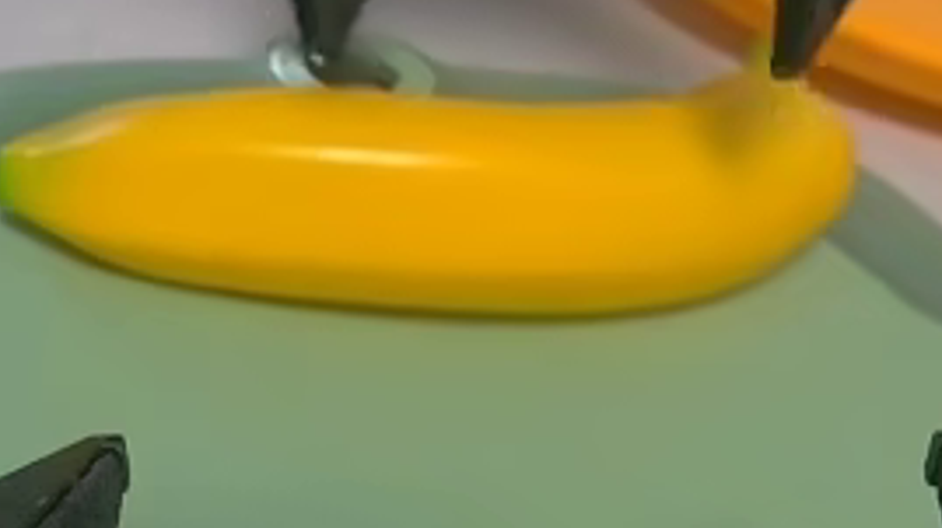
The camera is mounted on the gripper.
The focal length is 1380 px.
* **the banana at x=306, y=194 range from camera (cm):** 20.8
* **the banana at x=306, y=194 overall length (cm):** 13.9
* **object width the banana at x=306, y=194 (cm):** 3.4
